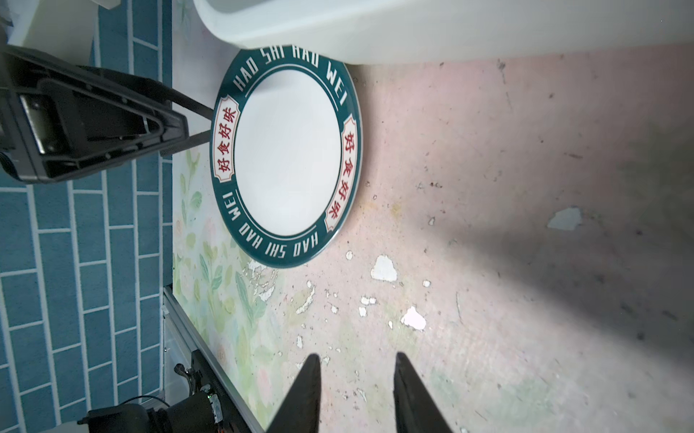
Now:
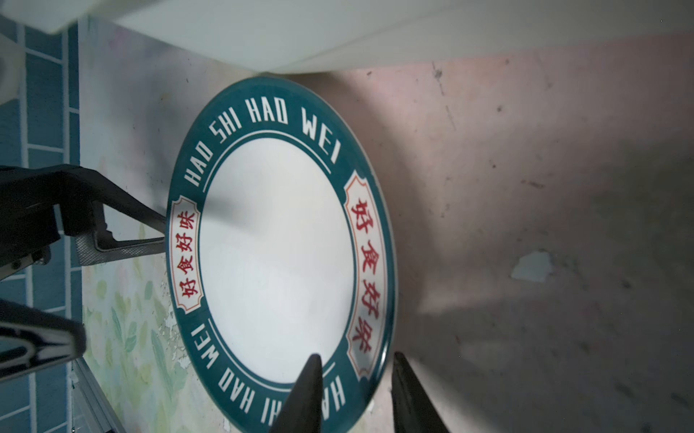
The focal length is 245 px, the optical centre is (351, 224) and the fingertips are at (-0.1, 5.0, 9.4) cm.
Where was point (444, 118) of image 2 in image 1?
[503, 102]
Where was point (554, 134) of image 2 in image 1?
[594, 116]
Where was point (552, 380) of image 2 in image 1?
[572, 303]
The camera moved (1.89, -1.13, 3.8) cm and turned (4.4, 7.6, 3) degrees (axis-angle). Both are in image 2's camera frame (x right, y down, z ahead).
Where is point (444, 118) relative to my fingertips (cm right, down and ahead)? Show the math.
Same point in image 1: (503, 102)
Lens distortion: small
Without the rotation = (503, 102) rotated by (-4.4, -7.6, -3) degrees = (452, 126)
Shift in x = 452 − 444 = 8 px, too small to triangulate
Depth by eye ≈ 9.3 cm
Right of the camera ≈ 3.5 cm
Down from the camera ≈ -3.8 cm
From the fingertips = (right, down, depth) − fingertips = (3.5, -3.8, 9.3) − (-0.1, 5.0, 9.4) = (3.6, -8.8, -0.1) cm
Is that point where the fingertips would close? no
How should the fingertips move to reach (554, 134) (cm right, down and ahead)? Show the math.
Same point in image 1: (594, 116)
Lens distortion: small
Without the rotation = (594, 116) rotated by (-4.4, -7.6, -3) degrees = (527, 138)
Shift in x = 527 − 554 = -27 px
Pixels from centre = 527 − 351 = 176 px
Depth = (focal length × move right − pixels from centre × move ahead) ÷ shift = (245 × 1.89 − 176 × 3.8) ÷ (-27) = (463.05 − 668.8) ÷ (-27) = -205.75 ÷ (-27) = 7.6 cm
Right of the camera = (x − centre x) × depth ÷ focal length = (554 − 351) × 7.6 ÷ 245 = 6.3 cm
Down from the camera = (y − centre y) × depth ÷ focal length = (134 − 224) × 7.6 ÷ 245 = -2.8 cm
From the fingertips = (right, down, depth) − fingertips = (6.3, -2.8, 7.6) − (-0.1, 5.0, 9.4) = (6.4, -7.8, -1.8) cm
Is that point where the fingertips would close? no
